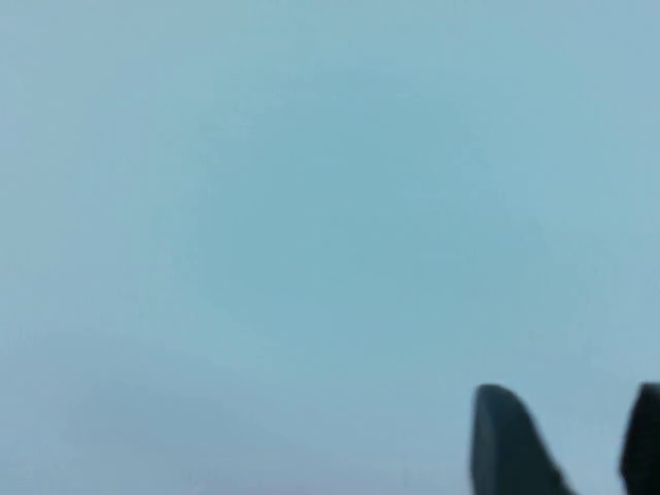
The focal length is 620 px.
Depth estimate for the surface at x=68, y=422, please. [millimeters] approximately 452 mm
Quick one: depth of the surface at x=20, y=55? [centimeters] approximately 41.2 cm
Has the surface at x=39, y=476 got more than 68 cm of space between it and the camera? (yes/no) no
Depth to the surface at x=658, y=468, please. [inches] approximately 4.4 in
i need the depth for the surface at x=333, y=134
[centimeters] approximately 39.6 cm
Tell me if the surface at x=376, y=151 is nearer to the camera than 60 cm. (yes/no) yes
